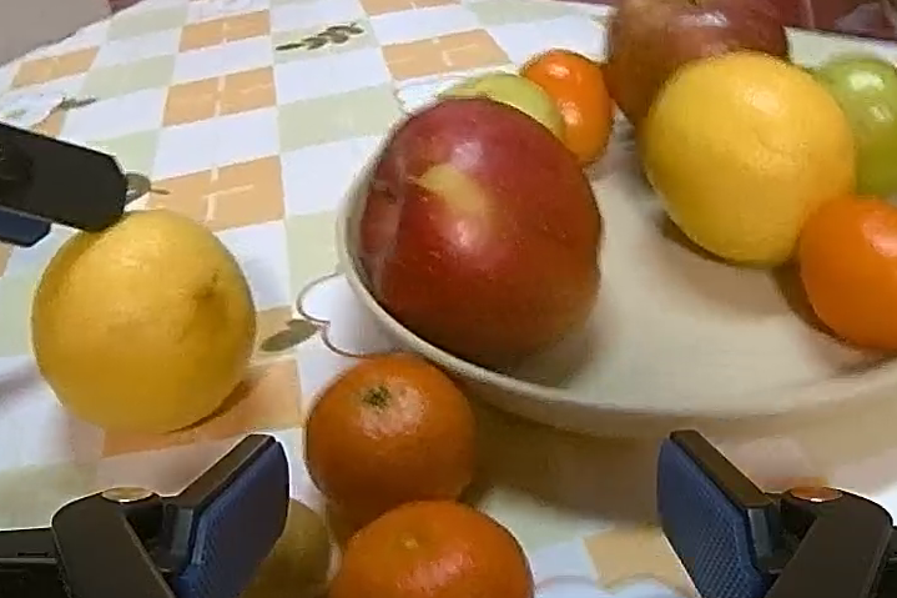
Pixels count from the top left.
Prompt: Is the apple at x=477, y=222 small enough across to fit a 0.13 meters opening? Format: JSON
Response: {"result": true}

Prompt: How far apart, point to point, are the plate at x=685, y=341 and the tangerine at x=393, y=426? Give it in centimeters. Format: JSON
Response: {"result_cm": 8.7}

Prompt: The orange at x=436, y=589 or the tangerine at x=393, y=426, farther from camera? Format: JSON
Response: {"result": "tangerine"}

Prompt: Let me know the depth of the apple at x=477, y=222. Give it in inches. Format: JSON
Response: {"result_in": 8.4}

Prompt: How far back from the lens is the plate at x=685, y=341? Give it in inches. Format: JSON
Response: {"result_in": 9.3}

